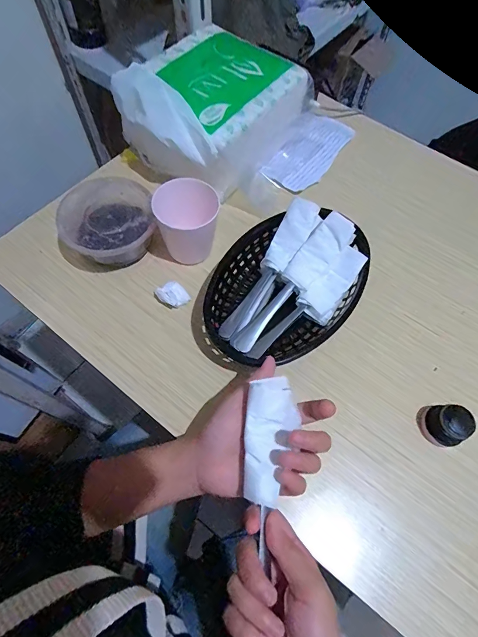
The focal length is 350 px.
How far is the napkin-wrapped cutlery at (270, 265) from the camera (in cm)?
40.5
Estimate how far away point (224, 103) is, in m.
0.431
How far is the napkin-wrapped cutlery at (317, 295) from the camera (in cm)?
38.8
